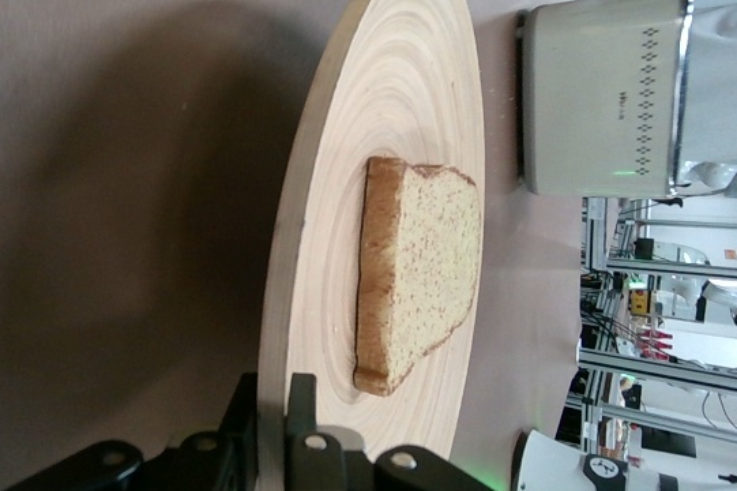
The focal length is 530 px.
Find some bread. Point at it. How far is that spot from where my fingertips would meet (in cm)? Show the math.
Where the fingertips would meet: at (274, 425), depth ≈ 16.4 cm
Bread: at (420, 220), depth ≈ 26.2 cm
Ahead = object depth - fingertip depth = 26.2 - 16.4 = 9.8 cm
Right of the fingertips ≈ 6.6 cm
Down from the fingertips ≈ -6.5 cm
Straight-line distance = √(ahead² + right² + down²) = √(9.8² + 6.6² + (-6.5)²) = 13.5 cm
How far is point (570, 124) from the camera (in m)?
0.64
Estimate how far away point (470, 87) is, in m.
0.32
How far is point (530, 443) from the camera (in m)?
0.82
